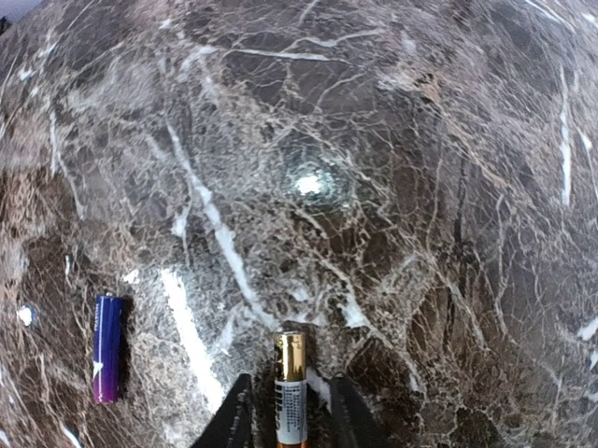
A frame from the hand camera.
In the end effector's own frame, reaching the battery at 290,343 takes a move of 0.1cm left, 1.1cm up and 1.0cm forward.
